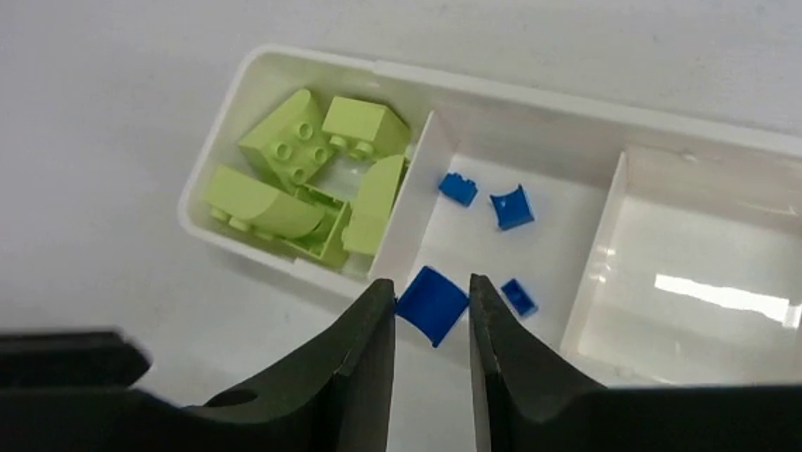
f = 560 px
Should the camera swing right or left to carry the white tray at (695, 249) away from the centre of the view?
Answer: Left
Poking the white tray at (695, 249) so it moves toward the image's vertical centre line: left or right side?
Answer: Right
